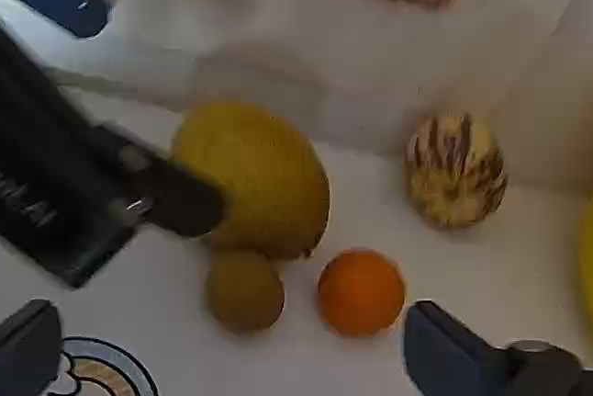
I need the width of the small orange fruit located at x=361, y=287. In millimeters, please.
34 millimetres
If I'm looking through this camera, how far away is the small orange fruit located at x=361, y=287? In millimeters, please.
250 millimetres
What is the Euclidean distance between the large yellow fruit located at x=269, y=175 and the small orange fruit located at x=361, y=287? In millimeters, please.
55 millimetres
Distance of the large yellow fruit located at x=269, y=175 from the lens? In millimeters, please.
245 millimetres
